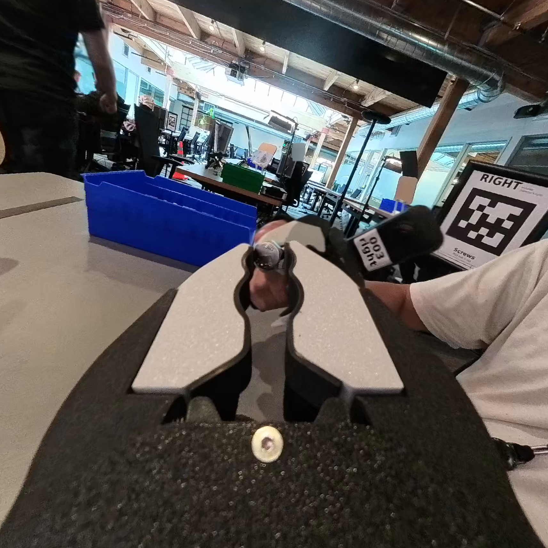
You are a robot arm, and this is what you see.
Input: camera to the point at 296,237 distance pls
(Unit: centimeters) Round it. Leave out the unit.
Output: 20
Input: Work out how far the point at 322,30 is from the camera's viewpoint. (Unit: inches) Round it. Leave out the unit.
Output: 128
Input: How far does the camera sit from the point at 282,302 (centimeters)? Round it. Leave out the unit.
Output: 26
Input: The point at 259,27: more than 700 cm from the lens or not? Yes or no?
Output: no
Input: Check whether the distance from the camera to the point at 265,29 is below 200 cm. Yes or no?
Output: no
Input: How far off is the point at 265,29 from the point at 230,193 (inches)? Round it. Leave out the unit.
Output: 124
